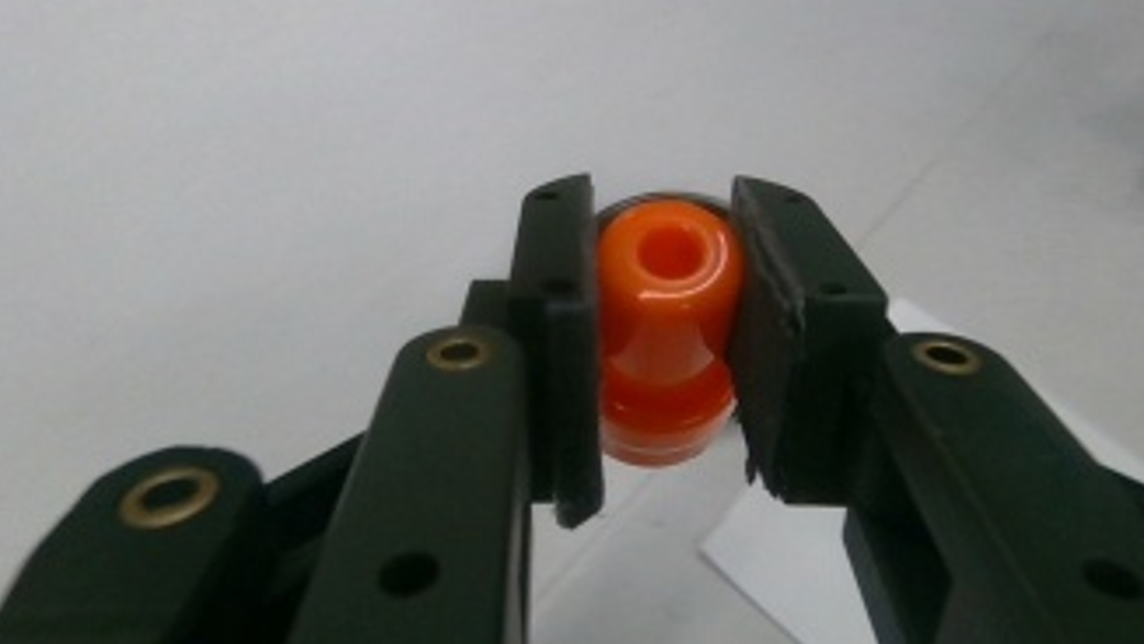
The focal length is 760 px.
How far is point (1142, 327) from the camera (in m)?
0.24
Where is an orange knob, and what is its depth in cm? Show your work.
Location: (666, 246)
Edge pixels: (669, 201), (669, 463)
Size in the image = 463 - 201 = 262 px
True size ≈ 3.8 cm
Depth = focal length · true size / size in the image = 760 · 3.8 / 262 = 11.0 cm
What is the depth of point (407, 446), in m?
0.06
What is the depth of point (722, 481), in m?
0.18
